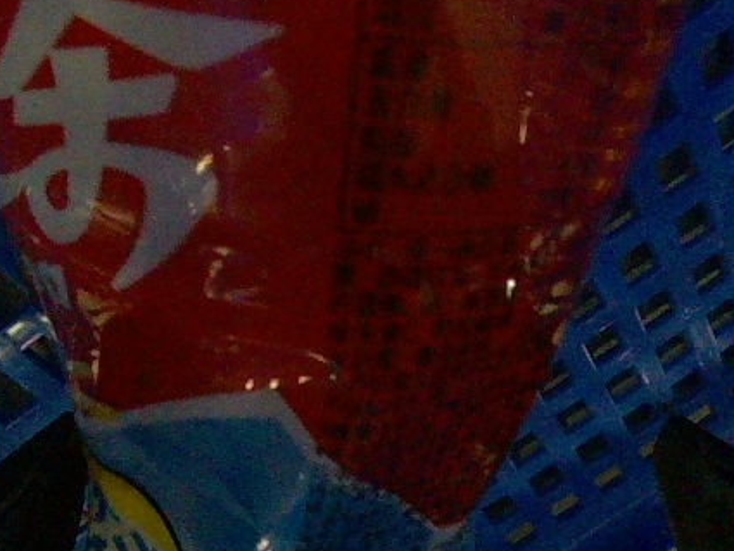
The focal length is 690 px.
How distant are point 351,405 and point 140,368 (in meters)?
0.021

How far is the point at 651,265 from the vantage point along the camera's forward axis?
14.8 centimetres

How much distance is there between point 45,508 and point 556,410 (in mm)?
115

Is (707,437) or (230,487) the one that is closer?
(230,487)

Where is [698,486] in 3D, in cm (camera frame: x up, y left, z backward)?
(-2.8, -4.4, -9.4)

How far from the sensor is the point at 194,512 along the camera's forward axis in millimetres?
67

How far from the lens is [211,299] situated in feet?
0.201

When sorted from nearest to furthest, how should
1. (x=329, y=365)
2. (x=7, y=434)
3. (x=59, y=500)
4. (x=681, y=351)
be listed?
1. (x=329, y=365)
2. (x=59, y=500)
3. (x=7, y=434)
4. (x=681, y=351)

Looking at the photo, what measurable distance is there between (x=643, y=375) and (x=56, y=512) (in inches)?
5.14

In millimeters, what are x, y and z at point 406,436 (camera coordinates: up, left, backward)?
(-15, -4, -65)

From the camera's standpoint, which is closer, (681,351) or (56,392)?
(56,392)

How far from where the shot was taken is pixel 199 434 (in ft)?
0.211

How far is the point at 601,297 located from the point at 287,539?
10.3 cm

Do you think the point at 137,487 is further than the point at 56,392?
No

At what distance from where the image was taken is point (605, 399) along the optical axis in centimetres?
16.5

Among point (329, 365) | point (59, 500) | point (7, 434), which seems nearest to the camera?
point (329, 365)

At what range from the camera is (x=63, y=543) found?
0.088 meters

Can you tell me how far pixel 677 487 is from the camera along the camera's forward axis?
0.099 meters

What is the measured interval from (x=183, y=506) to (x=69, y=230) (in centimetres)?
2.9

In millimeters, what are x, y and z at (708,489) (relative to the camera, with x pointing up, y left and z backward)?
(-28, -44, -92)

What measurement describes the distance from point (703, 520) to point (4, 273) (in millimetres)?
108

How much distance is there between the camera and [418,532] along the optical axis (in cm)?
7.1

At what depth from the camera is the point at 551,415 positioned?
0.532ft
